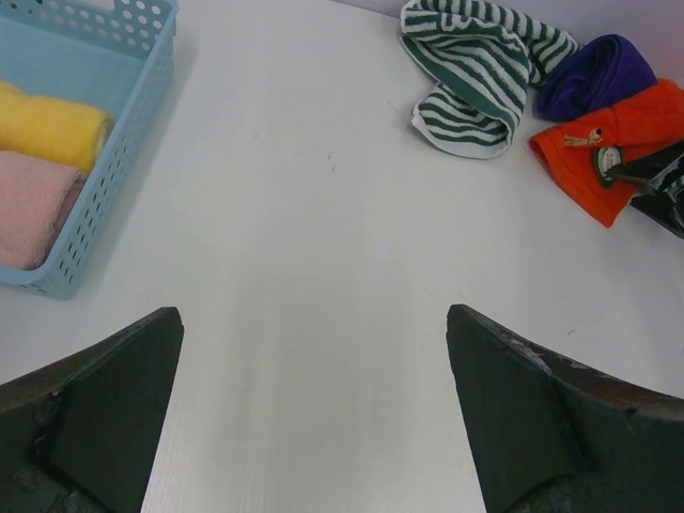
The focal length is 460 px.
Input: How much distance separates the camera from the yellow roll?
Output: approx. 35.3 cm
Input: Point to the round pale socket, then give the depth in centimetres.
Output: no round pale socket in view
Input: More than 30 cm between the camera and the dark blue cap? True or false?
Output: not in frame
